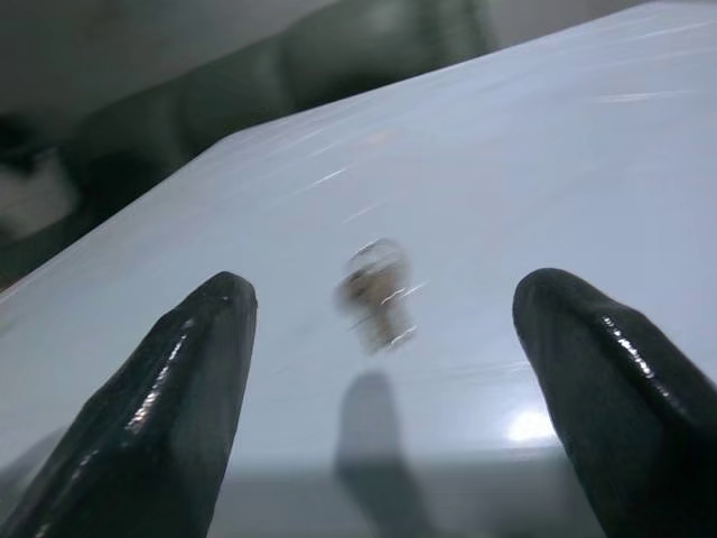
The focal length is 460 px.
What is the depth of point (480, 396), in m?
0.13
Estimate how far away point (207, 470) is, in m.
0.07
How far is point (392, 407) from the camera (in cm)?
14.2
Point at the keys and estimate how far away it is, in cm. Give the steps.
Location: (378, 291)
Edges: (350, 315), (408, 279)
Size in the image = √((408 − 350)² + (315 − 279)²) = 68 px
Real size ≈ 3.0 cm
Depth = focal length × real size / size in the image = 460 × 3.0 / 68 = 20.3 cm
